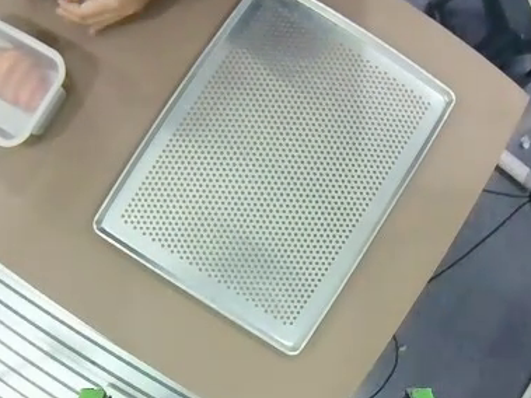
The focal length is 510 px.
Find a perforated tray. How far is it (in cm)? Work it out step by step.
Position in the image: (254, 196)
Edge pixels: (174, 96), (379, 227)
Size in pixels = √((379 - 174)² + (227 - 96)²) = 243 px
Real size ≈ 30.7 cm
Distance from the camera = focal length × real size / size in pixels = 510 × 30.7 / 243 = 64.4 cm
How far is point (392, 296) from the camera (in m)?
0.64
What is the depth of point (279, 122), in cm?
62.2
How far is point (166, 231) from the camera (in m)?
0.63
